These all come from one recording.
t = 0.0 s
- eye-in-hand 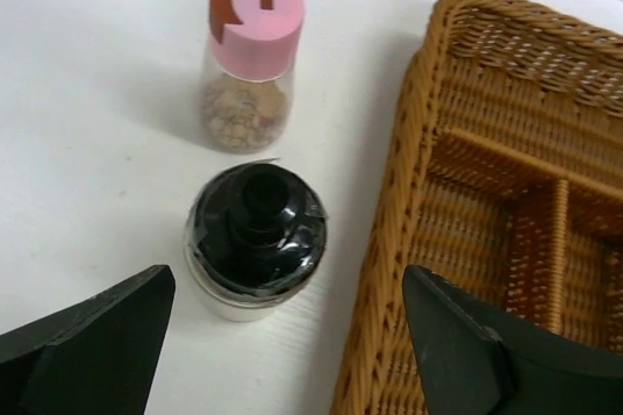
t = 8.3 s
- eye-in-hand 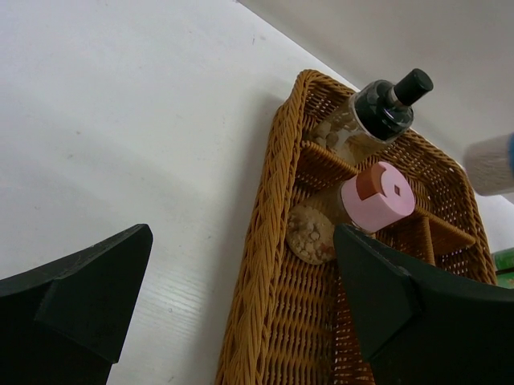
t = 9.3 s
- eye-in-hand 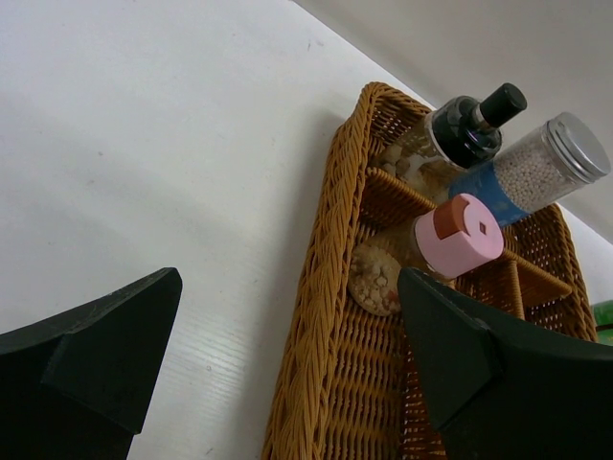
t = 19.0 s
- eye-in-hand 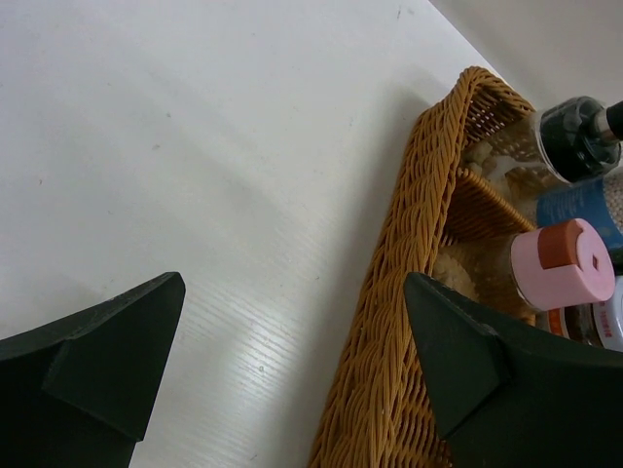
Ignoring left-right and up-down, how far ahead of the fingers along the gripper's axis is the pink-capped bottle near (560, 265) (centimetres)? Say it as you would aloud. three centimetres
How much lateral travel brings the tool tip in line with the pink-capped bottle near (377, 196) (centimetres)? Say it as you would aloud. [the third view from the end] right by ten centimetres
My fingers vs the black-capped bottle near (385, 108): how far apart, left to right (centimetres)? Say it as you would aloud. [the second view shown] right by thirteen centimetres
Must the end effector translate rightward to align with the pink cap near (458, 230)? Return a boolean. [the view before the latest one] true
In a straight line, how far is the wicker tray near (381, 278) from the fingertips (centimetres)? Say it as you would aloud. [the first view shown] eleven centimetres
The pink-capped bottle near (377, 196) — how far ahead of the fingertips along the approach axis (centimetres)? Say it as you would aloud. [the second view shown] six centimetres
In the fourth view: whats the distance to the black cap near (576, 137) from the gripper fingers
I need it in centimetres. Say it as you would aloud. twenty-three centimetres
